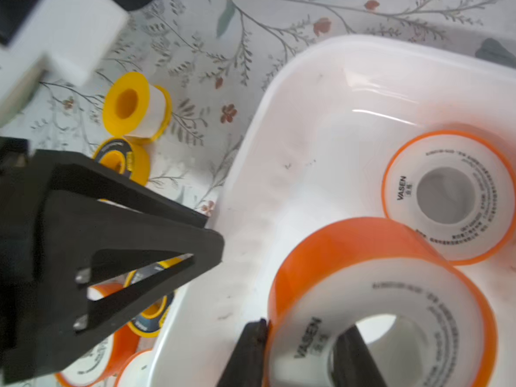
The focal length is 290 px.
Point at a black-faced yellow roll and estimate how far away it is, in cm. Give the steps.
Position in the image: (121, 153)
Edges: (100, 144), (149, 169)
Size in pixels = sqrt((149 - 100)**2 + (169 - 144)**2) = 55 px
Physical size ~ 5.1 cm
Distance from the camera = focal length * physical size / size in pixels = 290 * 5.1 / 55 = 26.9 cm
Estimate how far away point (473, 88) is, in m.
0.147
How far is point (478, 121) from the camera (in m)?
0.165
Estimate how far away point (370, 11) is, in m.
0.235
